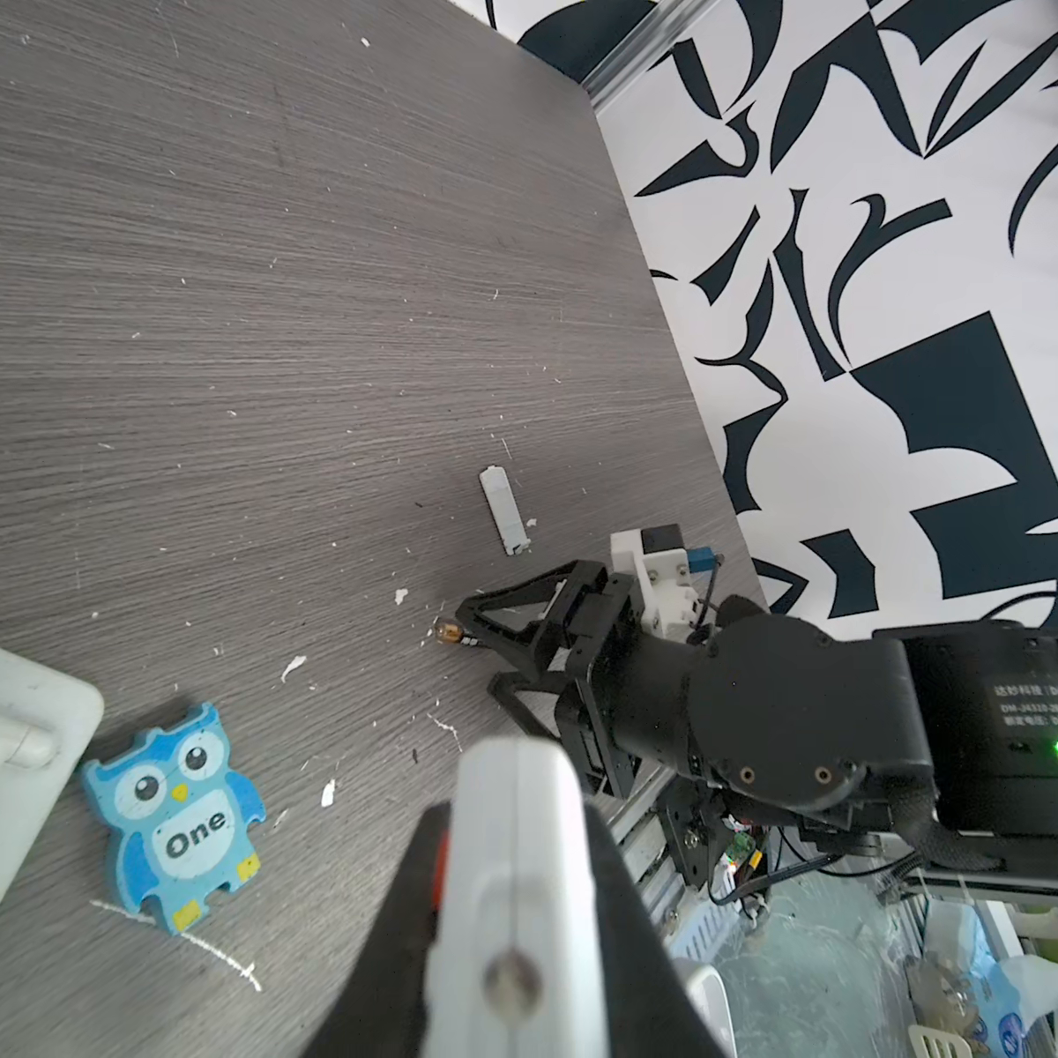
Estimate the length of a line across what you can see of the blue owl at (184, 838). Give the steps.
Actual span ≈ 6.2 cm
Opposite edges: (135, 742), (211, 891)
Apparent span = sqrt((211 - 135)^2 + (891 - 742)^2) = 167 px
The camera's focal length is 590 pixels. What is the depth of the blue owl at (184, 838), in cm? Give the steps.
Distance from the camera = focal length * actual span / apparent span = 590 * 6.2 / 167 = 21.9 cm
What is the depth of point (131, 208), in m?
0.304
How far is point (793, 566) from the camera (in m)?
0.765
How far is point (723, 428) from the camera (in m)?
0.796
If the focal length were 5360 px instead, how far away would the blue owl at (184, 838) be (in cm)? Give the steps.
Distance from the camera = focal length * actual span / apparent span = 5360 * 6.2 / 167 = 199.0 cm
